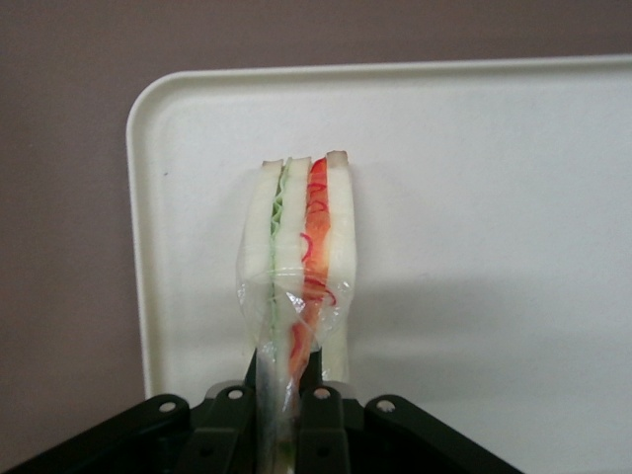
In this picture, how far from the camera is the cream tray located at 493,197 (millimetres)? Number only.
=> 227
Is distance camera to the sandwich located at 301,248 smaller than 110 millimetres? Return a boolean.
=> False
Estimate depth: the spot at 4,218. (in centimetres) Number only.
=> 21.7
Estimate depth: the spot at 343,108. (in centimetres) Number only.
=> 22.1
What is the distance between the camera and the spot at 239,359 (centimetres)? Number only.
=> 22.3
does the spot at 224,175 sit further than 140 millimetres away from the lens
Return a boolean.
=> True
